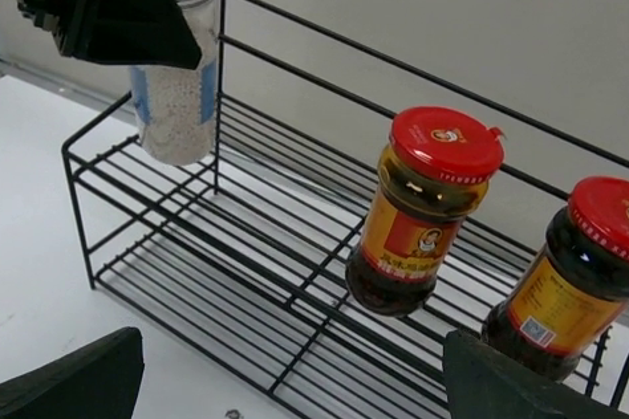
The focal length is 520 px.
To get my fingers lined up with the blue label seen at (209, 73), which way and how far do I move sideways?
A: right 6 cm
B: left 6 cm
Answer:
B
fingertips to the blue label seen at (209, 73), forward component along the approach axis only?
A: 14 cm
B: 8 cm
C: 24 cm
Answer:
C
